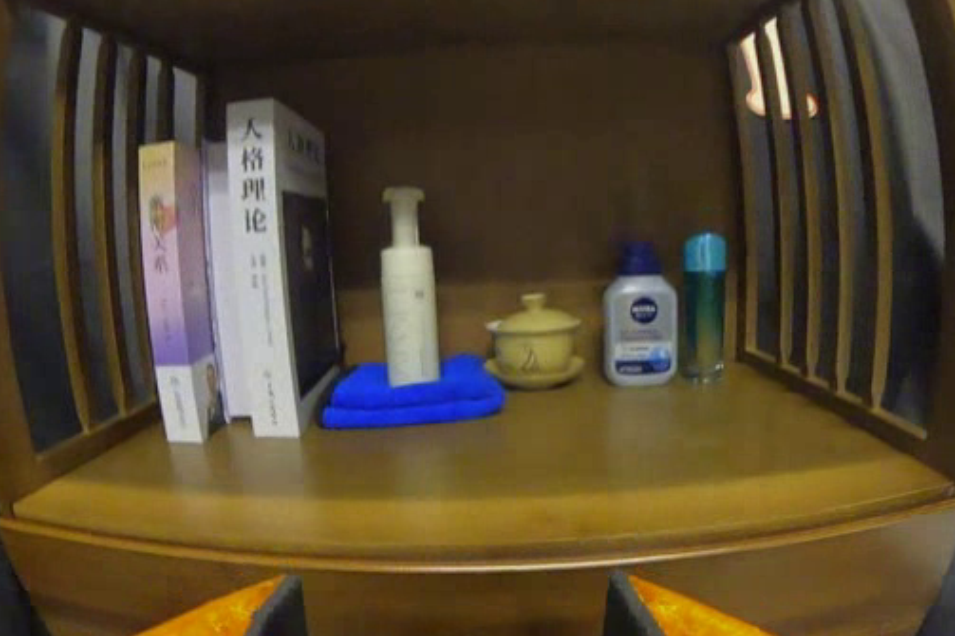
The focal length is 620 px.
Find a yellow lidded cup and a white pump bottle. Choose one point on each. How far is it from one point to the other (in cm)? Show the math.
Yellow lidded cup: pixel (536, 342), depth ≈ 49.8 cm
White pump bottle: pixel (409, 289), depth ≈ 48.7 cm
Gap in the image plane ≈ 11.2 cm
Depth gap = 49.8 − 48.7 = 1.1 cm
Distance = √(gap in the image plane² + depth gap²) = √(11.2² + 1.1²) = 11.3 cm
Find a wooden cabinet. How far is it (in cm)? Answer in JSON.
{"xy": [475, 526], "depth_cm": 27.8}
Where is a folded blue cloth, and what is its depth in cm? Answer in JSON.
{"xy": [412, 393], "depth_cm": 44.3}
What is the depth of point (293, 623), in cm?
13.4
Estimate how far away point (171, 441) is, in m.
0.403
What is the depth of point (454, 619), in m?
0.261
